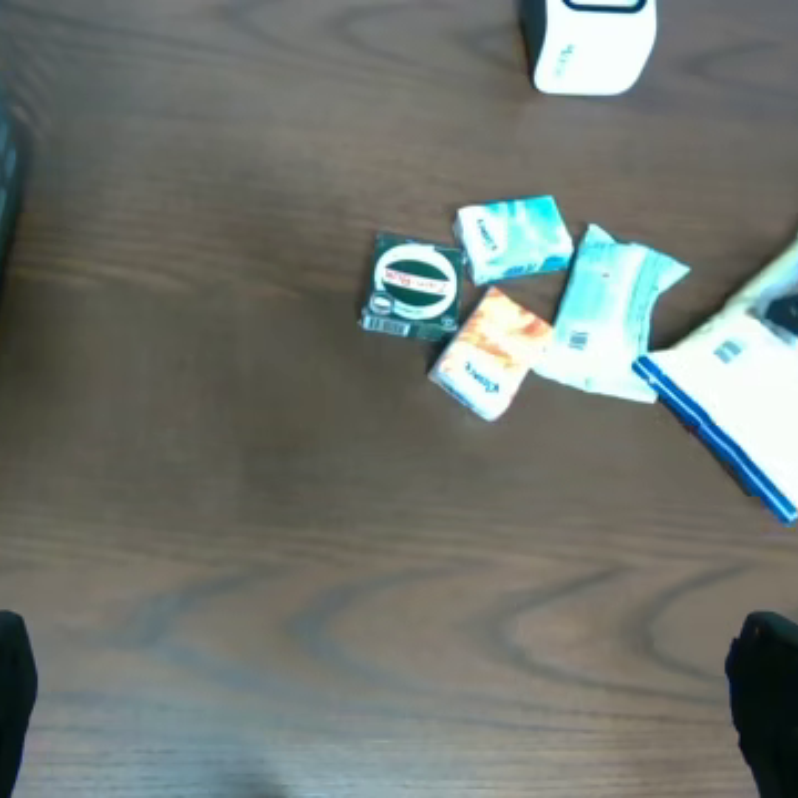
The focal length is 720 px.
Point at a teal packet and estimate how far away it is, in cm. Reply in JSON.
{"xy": [411, 307], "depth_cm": 47.4}
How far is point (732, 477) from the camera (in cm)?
48.9
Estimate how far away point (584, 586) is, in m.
0.450
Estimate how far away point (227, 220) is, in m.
0.503
